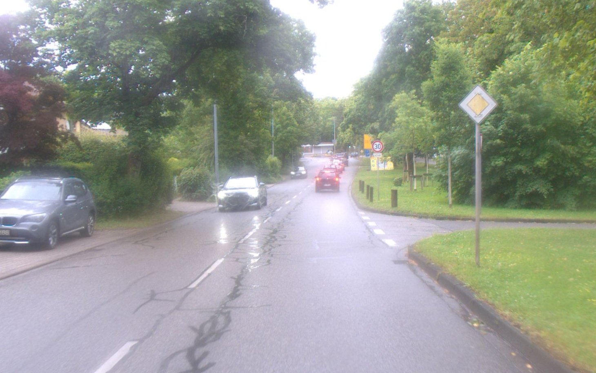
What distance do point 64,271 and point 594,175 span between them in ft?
77.8

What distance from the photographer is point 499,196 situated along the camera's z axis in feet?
99.0

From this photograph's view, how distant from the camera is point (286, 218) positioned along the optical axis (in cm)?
2223

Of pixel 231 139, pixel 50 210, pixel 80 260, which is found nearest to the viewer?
pixel 80 260

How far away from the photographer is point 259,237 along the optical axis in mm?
16152

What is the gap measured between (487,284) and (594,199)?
75.1 ft

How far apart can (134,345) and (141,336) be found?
0.32m

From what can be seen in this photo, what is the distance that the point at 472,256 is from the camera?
427 inches

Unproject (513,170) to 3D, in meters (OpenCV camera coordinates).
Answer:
(9.61, -0.66, 29.10)

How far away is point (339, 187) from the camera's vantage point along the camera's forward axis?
1839 inches

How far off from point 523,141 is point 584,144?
3.66 m

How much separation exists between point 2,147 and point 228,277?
15692 mm

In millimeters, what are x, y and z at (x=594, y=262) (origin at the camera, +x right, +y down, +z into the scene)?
(4371, 1075, 9637)

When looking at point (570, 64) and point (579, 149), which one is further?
point (579, 149)

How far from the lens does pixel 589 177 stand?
92.3 feet

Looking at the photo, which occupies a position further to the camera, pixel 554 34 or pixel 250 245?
pixel 554 34

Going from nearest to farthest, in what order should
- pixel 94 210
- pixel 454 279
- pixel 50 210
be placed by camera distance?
pixel 454 279
pixel 50 210
pixel 94 210

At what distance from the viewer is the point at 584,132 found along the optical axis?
94.5 ft

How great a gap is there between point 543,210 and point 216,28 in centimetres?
1483

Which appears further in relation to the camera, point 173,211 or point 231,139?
point 231,139

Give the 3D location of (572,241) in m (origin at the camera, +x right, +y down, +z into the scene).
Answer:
(5.54, 1.05, 13.16)

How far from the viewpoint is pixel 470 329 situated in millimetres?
6716

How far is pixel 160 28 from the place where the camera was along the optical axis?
2345 centimetres
